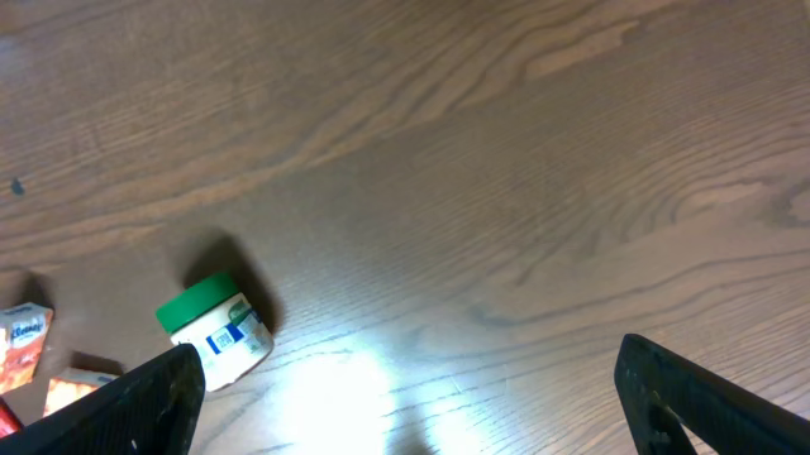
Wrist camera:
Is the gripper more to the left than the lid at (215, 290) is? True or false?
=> False
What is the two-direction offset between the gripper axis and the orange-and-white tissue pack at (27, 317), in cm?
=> Left: 33.6 cm, down: 15.5 cm
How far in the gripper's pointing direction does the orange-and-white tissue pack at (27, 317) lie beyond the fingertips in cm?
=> Roughly 22.2 cm
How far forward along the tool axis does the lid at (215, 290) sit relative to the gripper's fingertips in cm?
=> Roughly 21.7 cm
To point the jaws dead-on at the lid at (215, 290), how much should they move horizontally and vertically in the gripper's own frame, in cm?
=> Left: 15.7 cm, down: 12.0 cm
